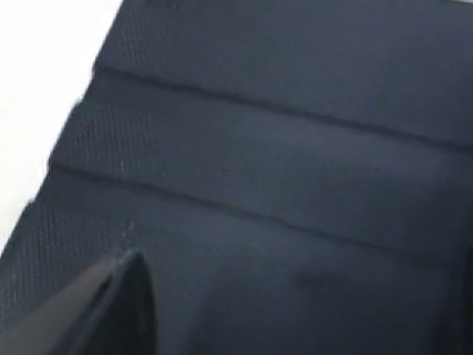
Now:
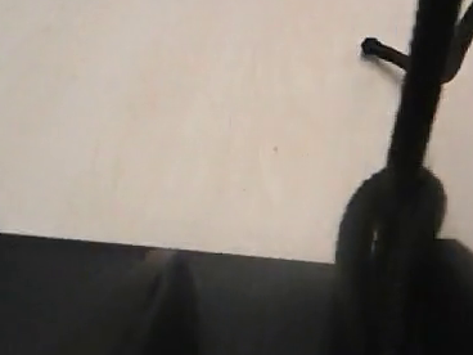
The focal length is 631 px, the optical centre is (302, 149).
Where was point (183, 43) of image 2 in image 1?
out of view
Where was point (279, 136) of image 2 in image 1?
out of view
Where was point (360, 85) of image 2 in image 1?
out of view
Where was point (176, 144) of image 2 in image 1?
out of view
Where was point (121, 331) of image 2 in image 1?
on the gripper
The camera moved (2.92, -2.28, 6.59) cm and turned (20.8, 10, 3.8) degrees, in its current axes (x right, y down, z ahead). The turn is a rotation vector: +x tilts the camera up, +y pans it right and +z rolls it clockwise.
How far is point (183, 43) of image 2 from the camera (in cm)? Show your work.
Same point in image 1: out of view, so can't triangulate
Depth by eye ≈ 36.1 cm
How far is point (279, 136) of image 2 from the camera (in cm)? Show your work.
Same point in image 1: out of view, so can't triangulate
Depth by eye ≈ 31.1 cm
